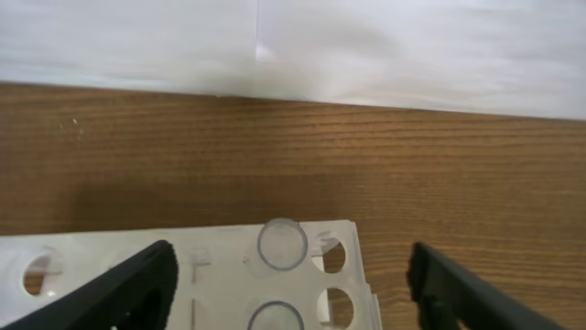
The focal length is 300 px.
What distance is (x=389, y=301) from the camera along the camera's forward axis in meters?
0.220

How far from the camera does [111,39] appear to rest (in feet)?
0.751

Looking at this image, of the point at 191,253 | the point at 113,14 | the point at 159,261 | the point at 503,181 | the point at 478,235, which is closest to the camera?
the point at 159,261

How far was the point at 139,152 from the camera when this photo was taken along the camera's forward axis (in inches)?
9.64

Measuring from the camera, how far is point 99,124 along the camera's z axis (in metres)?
0.251

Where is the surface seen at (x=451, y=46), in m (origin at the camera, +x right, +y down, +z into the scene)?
(0.130, -0.099, 0.242)

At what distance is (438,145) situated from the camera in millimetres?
291

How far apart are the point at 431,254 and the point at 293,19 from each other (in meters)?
0.192

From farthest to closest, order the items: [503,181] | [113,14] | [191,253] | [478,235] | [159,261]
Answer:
[503,181] → [478,235] → [113,14] → [191,253] → [159,261]

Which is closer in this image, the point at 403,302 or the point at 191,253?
the point at 191,253

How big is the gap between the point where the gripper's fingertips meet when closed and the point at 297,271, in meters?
0.040

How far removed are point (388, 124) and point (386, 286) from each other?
0.497 ft

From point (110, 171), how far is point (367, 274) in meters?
0.215

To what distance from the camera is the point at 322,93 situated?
0.955 feet

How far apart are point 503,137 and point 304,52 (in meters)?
0.226

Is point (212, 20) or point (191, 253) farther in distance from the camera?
point (212, 20)

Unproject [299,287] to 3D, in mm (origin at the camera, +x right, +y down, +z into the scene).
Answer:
(4, 53, 133)

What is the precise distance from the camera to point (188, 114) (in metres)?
0.267

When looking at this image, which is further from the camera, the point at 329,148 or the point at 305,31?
the point at 329,148

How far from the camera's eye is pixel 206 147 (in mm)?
255

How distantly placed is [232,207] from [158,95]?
0.417ft

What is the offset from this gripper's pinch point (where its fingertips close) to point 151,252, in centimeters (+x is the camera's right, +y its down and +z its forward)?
(-4.2, -0.6, -1.1)

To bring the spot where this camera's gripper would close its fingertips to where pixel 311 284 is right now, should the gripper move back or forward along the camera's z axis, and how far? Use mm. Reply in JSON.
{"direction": "forward", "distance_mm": 35}

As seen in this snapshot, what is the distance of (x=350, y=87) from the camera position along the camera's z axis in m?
0.283

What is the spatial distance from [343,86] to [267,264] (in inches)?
7.89

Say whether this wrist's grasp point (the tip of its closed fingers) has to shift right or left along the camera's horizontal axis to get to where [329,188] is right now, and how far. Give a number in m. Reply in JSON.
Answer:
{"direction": "right", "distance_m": 0.032}

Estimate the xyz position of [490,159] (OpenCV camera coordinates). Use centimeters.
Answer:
(19.5, -0.9, 29.3)
